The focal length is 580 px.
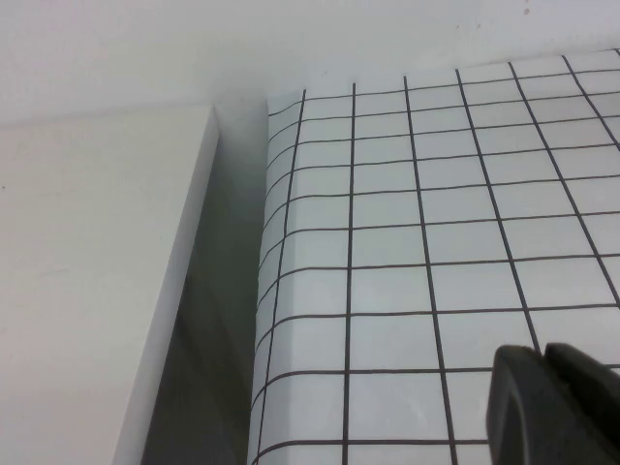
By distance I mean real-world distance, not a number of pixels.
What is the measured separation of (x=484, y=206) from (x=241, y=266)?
395mm

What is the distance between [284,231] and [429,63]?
256 mm

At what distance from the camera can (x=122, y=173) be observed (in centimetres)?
53.7

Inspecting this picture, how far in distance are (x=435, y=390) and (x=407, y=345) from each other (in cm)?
3.2

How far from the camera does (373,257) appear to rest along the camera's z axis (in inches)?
15.08

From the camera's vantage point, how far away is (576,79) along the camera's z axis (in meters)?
0.519

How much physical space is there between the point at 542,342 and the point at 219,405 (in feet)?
1.834

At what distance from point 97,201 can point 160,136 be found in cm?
11.0

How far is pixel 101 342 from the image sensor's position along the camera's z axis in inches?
14.53

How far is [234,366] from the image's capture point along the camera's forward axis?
0.822 metres

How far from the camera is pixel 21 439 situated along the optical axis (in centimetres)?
31.9

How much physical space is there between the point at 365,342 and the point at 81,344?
0.179 meters

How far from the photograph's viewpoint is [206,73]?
576 mm

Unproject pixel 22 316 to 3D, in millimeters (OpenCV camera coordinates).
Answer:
(-191, 51, 399)

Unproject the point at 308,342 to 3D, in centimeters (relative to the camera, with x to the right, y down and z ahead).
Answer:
(0.1, 5.9, 33.6)

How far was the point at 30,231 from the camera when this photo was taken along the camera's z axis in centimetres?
47.9

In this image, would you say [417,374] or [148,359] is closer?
[417,374]

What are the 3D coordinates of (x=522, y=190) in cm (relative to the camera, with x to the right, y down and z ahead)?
(15.1, -3.5, 41.1)

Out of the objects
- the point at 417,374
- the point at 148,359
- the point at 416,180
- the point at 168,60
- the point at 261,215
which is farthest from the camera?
the point at 261,215

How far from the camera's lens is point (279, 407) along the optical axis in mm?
311

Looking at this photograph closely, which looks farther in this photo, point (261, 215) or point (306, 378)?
point (261, 215)

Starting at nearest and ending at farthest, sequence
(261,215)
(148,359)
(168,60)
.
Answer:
1. (148,359)
2. (168,60)
3. (261,215)

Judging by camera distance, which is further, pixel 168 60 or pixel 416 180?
pixel 168 60
